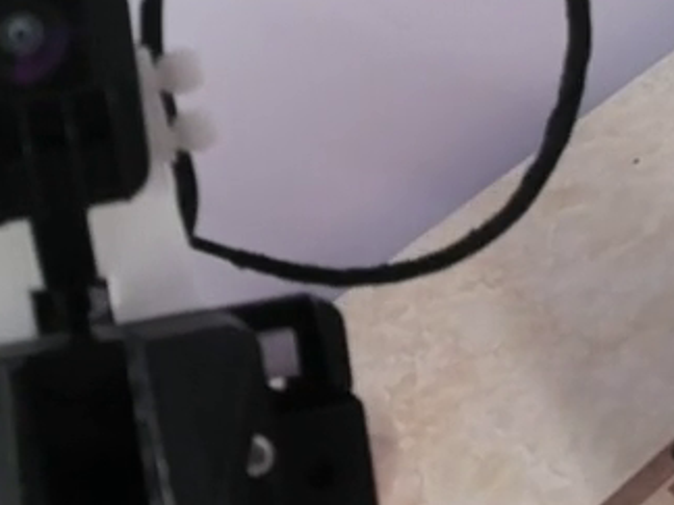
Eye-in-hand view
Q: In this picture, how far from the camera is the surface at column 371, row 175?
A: 0.921 m
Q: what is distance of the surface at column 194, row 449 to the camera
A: 0.155 m
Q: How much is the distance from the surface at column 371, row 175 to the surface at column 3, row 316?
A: 0.726 m
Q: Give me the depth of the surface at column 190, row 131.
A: 0.205 m
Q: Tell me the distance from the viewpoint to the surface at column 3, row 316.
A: 0.206 m
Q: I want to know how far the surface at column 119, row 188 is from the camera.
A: 0.178 m
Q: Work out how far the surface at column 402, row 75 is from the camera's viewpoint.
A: 0.889 m
